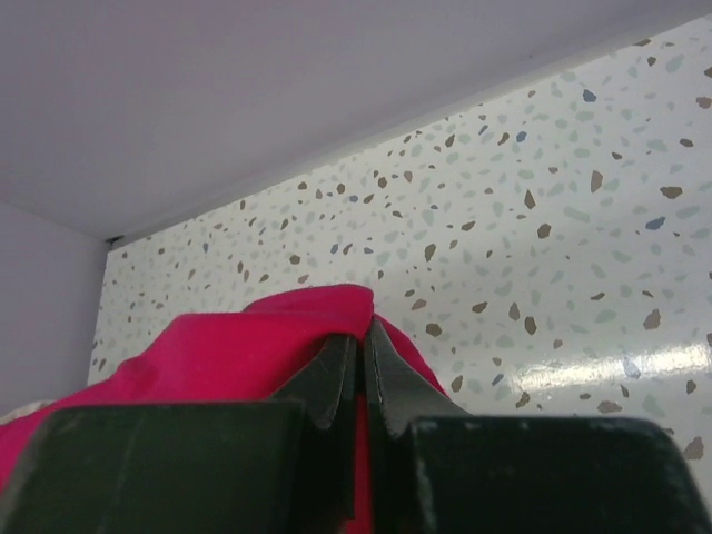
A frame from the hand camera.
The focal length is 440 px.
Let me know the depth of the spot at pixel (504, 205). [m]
around 0.541 meters
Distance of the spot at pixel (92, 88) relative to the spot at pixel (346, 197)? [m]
around 0.368 meters
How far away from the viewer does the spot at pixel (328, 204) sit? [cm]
around 67.7 centimeters
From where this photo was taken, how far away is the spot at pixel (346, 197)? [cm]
around 66.3 centimeters
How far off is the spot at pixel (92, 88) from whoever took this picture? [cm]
around 57.2 centimeters
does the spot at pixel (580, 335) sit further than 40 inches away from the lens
no
